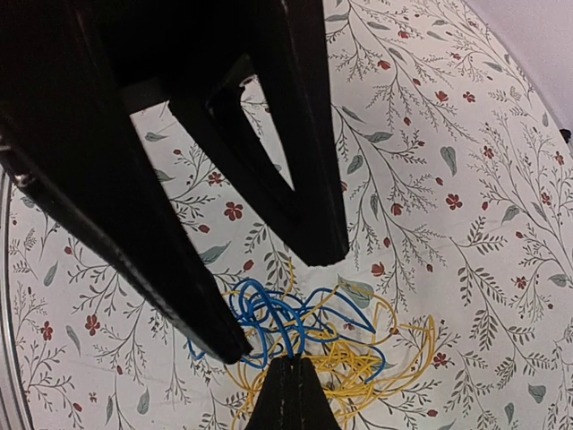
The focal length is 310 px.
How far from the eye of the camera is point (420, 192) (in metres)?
0.259

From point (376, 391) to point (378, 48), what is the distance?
1.168 feet

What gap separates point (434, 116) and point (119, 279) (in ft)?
1.137

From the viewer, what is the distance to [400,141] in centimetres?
27.6

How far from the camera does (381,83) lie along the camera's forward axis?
0.299 m

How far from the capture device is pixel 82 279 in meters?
0.237

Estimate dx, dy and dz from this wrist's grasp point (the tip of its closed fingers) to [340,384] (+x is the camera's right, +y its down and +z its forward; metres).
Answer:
(0.040, 0.082, 0.117)

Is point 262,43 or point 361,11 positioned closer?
point 262,43

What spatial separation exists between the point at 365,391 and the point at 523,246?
0.677ft

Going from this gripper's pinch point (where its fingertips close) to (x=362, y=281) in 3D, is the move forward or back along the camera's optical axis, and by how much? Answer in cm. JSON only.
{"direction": "forward", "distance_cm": 14.3}

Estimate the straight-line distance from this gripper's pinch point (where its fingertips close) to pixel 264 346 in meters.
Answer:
0.139

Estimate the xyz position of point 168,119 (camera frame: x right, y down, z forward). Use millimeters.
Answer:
(-122, -96, 288)

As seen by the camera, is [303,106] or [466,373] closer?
[303,106]

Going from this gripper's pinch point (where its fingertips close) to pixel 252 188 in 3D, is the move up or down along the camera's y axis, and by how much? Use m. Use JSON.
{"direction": "up", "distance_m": 0.060}

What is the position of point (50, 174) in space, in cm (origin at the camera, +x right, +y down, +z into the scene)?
(-3.2, -0.5, 3.3)

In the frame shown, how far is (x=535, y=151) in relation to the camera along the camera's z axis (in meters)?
0.274

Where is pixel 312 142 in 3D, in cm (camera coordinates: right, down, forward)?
(0.6, -1.6, 7.0)

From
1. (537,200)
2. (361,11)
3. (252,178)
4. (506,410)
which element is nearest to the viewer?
(252,178)

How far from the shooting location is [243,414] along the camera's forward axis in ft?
0.668

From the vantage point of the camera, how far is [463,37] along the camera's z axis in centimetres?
33.2

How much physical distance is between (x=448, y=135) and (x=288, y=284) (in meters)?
0.217

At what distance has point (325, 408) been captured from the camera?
0.063 m

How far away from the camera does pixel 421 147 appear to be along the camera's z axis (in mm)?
274

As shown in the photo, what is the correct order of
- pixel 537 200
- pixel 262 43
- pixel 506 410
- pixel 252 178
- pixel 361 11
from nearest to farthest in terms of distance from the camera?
1. pixel 262 43
2. pixel 252 178
3. pixel 506 410
4. pixel 537 200
5. pixel 361 11

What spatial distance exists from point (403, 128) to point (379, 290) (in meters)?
0.159

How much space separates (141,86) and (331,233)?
0.073 meters

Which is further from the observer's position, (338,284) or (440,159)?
(440,159)
